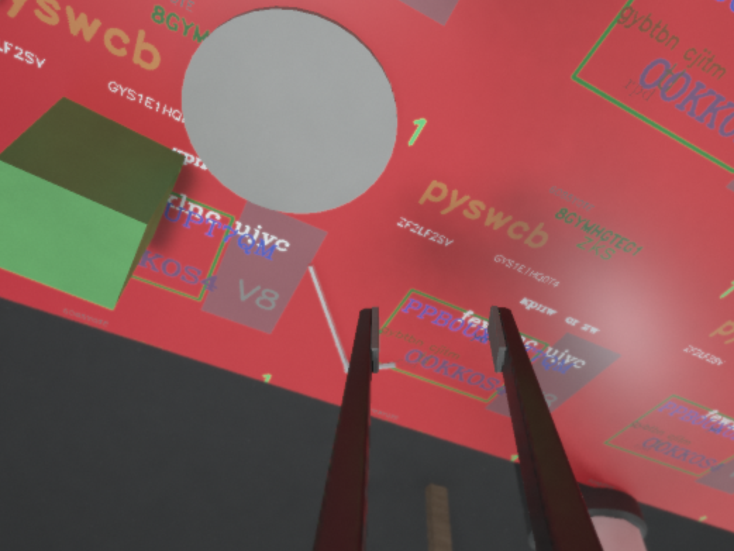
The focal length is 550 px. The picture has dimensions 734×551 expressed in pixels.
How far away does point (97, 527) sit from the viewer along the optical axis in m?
2.060

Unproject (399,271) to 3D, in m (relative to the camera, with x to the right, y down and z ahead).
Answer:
(0.016, -0.002, 0.280)

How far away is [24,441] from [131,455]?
317mm

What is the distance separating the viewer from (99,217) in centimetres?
20.1

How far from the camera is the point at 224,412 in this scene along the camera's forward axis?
1.559 m

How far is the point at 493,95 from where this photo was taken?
219mm

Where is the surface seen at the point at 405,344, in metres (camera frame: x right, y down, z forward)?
(0.022, 0.040, 0.315)

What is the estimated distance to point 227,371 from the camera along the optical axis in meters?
1.441

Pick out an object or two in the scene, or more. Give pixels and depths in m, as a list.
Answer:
- coaster (289,110): 0.222 m
- hex key (331,322): 0.301 m
- cube (78,202): 0.197 m

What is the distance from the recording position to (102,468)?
1.780 metres

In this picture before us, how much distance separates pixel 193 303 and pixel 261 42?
149mm

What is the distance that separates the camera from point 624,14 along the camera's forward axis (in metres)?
0.198

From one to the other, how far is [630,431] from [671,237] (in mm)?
164

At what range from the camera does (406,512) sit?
191.4 cm

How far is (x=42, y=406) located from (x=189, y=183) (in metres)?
1.615
